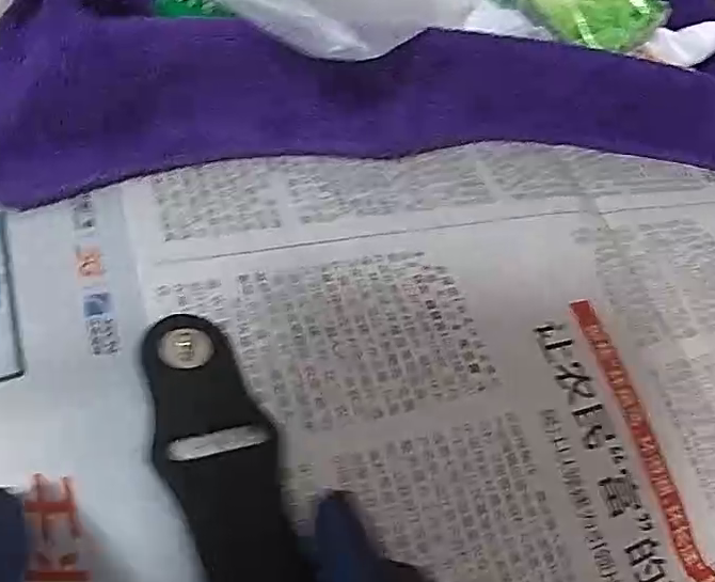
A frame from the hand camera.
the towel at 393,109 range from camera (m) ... 0.184
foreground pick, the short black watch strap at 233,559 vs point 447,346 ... short black watch strap at 233,559
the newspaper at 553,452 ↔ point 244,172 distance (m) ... 0.108
